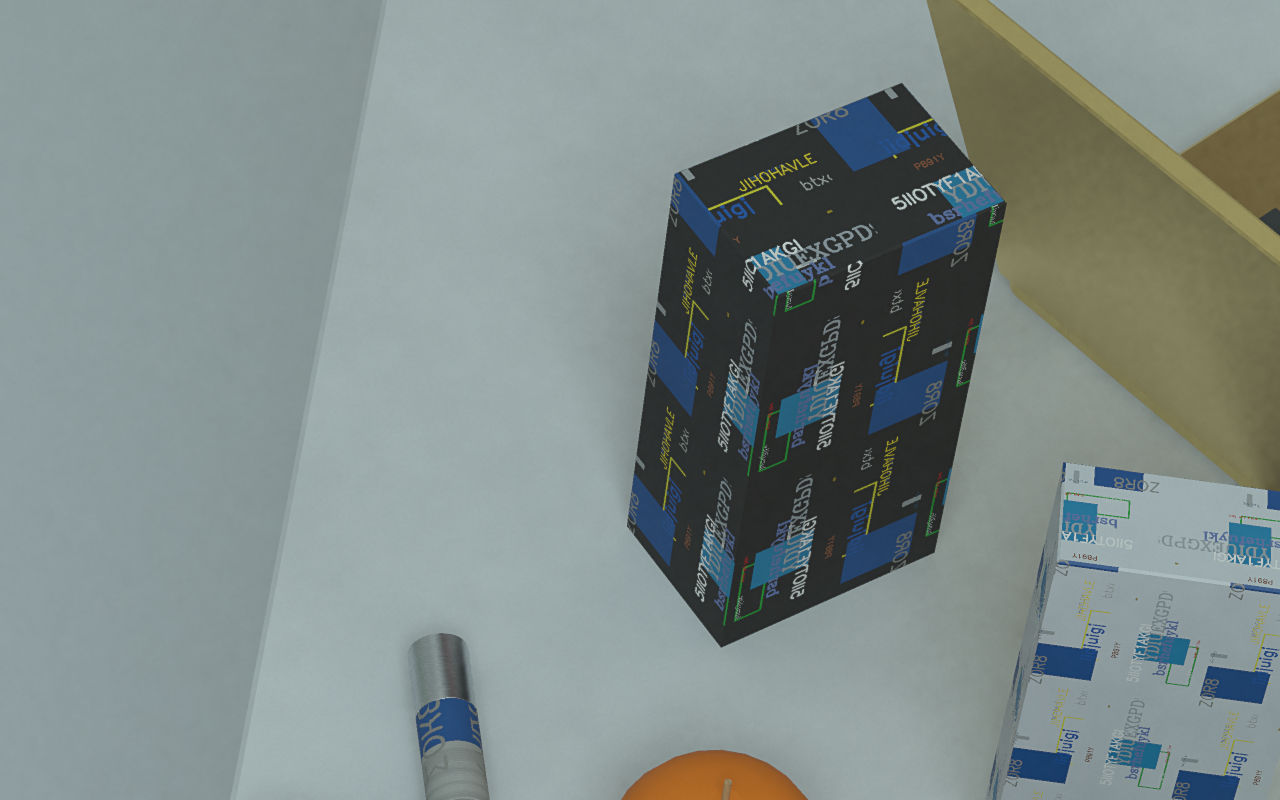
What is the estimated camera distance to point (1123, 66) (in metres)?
2.00

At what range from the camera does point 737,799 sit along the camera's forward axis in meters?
1.67

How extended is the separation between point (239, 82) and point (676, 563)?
1050 millimetres

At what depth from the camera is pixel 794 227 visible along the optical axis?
1.67 metres

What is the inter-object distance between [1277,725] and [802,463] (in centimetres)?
19.2

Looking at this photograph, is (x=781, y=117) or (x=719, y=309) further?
(x=781, y=117)

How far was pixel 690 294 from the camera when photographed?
170.9 centimetres

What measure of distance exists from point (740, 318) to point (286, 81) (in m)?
1.15

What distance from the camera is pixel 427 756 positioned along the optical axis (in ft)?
5.68

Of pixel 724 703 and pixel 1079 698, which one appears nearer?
pixel 1079 698

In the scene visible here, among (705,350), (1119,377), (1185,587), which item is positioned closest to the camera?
(1185,587)

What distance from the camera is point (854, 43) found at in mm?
1991

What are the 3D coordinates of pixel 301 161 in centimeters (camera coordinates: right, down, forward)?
(-18.0, -12.7, 276.2)

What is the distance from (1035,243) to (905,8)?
192 millimetres

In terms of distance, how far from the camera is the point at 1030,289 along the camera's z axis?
189.3cm

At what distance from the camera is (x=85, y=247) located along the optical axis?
2709 mm

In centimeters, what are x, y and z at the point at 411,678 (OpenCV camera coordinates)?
(-7.7, 9.4, 175.6)
